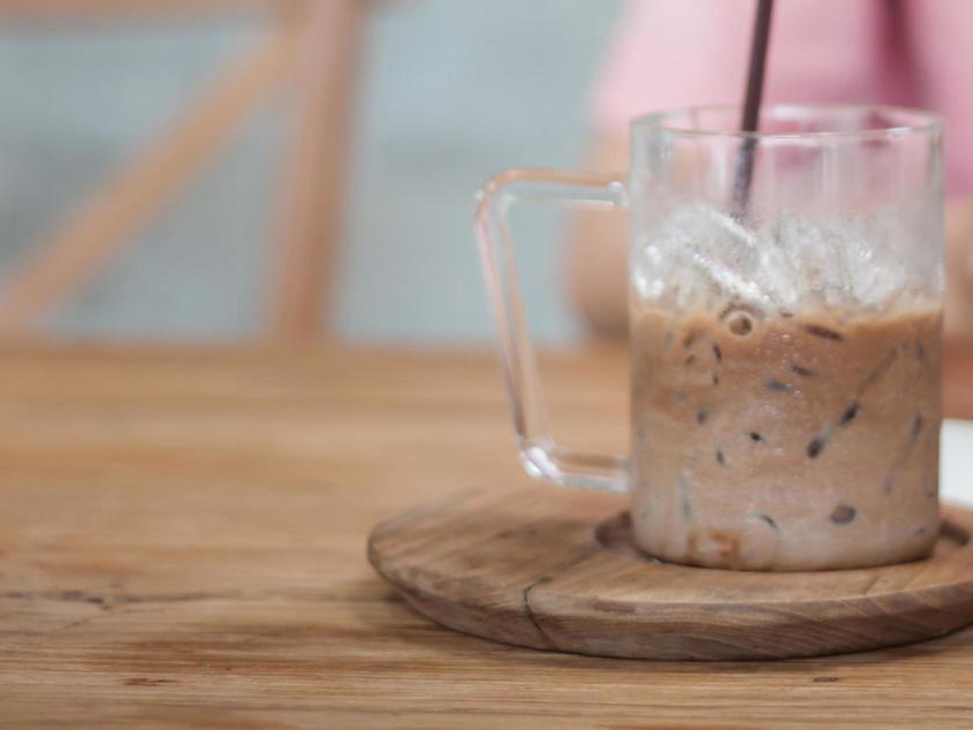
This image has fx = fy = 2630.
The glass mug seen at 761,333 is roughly 11 cm across.
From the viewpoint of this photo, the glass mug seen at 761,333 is 65 cm away.
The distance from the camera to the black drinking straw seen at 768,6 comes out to 68 cm.
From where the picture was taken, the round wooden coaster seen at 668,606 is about 62 cm away.
